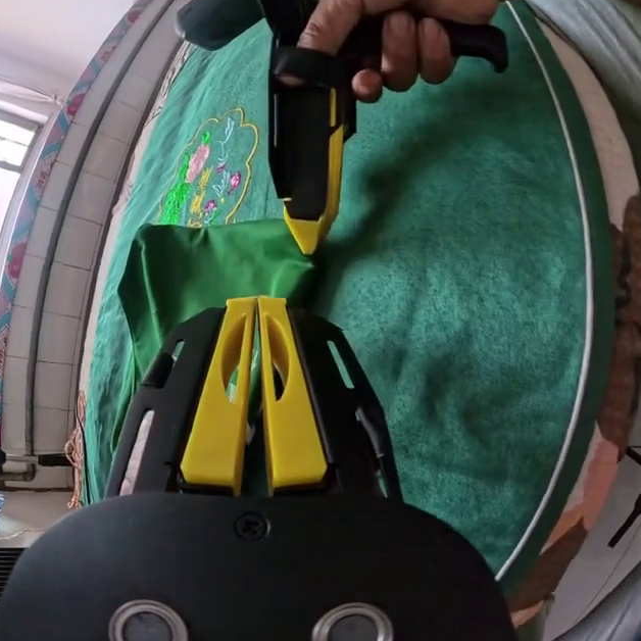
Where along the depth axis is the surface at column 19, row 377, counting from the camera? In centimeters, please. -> The depth is 110.0 cm.
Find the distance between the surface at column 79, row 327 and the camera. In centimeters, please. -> Depth: 141.5 cm.
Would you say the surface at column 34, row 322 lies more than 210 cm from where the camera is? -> nope
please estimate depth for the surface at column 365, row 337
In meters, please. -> Estimated at 0.252 m.
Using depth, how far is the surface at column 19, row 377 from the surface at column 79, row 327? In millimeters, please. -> I'd say 532 mm.
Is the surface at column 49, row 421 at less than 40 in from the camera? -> nope
